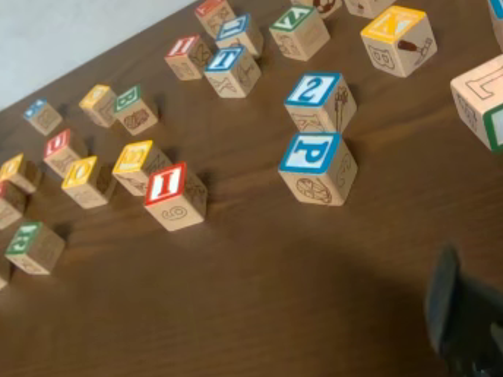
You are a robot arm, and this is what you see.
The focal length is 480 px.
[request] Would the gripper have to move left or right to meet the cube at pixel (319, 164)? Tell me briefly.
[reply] Right.
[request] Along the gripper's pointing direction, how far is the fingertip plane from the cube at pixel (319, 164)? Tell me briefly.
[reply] Close to 6.3 inches.
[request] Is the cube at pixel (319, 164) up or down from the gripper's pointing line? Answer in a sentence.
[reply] Go down.
